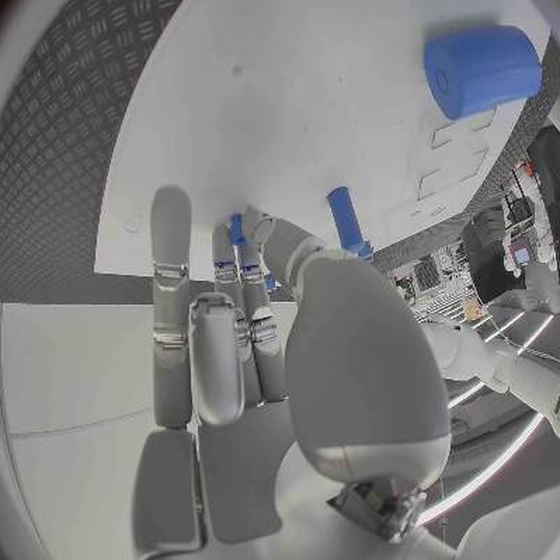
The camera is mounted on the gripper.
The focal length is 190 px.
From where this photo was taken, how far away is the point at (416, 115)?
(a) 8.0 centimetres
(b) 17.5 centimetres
(a)
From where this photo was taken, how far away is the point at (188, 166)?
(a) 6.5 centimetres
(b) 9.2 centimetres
(b)
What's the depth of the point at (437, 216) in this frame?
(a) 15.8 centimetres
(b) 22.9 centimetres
(b)
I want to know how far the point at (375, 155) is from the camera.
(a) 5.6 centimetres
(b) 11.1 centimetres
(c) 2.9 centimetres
(b)
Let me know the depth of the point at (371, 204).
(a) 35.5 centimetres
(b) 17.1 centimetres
(b)
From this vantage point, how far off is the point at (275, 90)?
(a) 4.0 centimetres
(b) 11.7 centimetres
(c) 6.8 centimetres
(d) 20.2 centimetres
(c)
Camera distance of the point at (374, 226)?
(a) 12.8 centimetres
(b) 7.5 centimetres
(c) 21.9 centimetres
(c)
